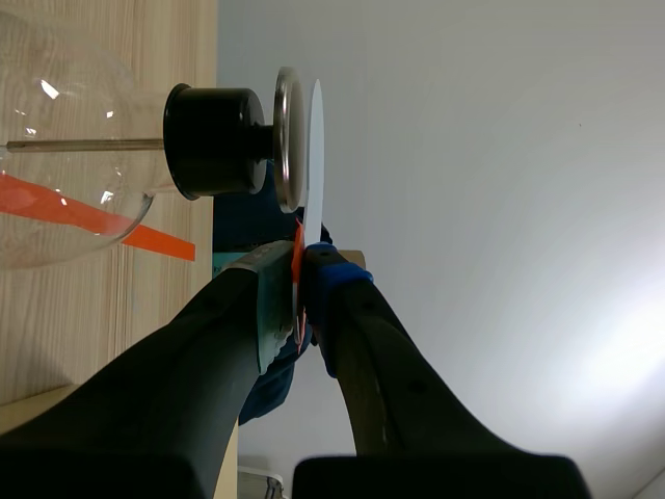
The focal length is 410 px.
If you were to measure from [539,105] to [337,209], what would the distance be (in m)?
0.547

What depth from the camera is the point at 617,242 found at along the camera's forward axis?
3.768 ft

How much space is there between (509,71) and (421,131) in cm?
22.4

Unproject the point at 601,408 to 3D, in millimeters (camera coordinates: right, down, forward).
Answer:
(1082, 666, 1656)

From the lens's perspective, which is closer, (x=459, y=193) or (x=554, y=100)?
(x=554, y=100)

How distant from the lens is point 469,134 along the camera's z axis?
0.966 m

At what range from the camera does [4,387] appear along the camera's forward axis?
20.5 cm

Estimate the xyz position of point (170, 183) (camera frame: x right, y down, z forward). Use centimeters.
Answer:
(-5.8, -2.2, 13.9)

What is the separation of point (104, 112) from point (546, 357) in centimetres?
163.0

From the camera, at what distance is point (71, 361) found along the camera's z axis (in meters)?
0.255

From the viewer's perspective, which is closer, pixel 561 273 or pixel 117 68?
pixel 117 68

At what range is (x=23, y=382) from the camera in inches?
8.57

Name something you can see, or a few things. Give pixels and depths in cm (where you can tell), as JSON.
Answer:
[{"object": "disc", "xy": [315, 156]}, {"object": "metal top plate", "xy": [284, 140], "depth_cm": 12.5}]

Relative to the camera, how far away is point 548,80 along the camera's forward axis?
885 millimetres

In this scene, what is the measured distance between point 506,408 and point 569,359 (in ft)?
1.173

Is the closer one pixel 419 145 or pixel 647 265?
pixel 419 145

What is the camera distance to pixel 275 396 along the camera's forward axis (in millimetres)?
680

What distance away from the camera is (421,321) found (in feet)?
4.474
